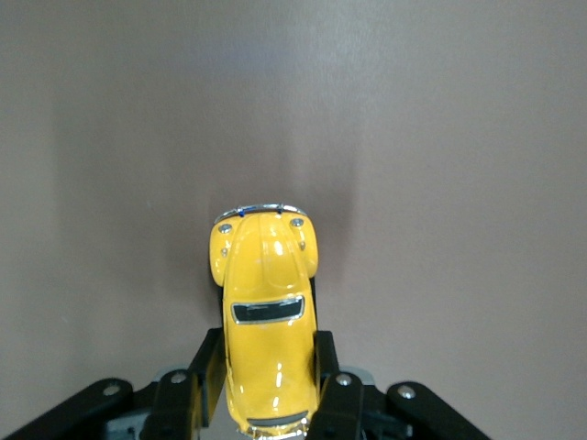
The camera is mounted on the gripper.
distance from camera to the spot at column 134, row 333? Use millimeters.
165mm
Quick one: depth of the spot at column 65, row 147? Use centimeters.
15cm
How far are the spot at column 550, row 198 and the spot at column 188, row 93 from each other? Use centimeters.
18cm
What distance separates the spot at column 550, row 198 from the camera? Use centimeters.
17cm
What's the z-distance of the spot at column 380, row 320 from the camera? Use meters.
0.17m
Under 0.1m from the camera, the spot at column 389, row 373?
nope
